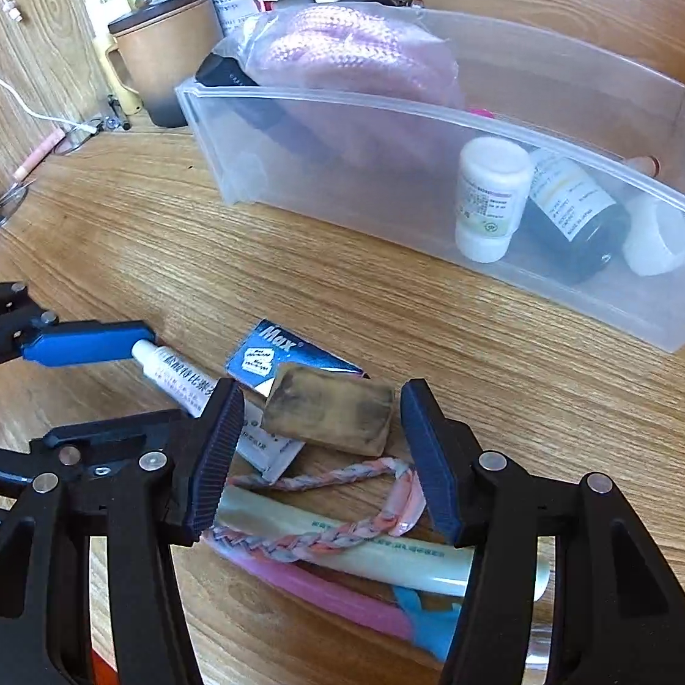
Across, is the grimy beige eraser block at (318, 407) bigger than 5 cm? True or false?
False
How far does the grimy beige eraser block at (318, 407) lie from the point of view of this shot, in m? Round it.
Depth: 0.11 m.
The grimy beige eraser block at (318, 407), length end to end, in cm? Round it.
That's around 4 cm.
